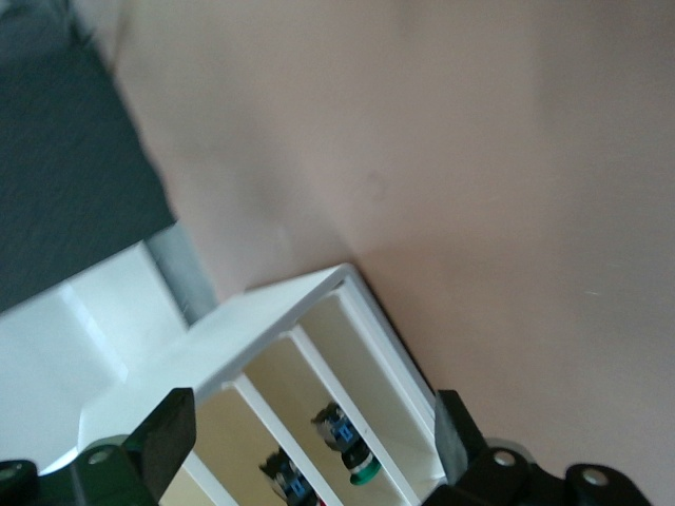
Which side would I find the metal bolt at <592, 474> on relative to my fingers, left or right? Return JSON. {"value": "right"}
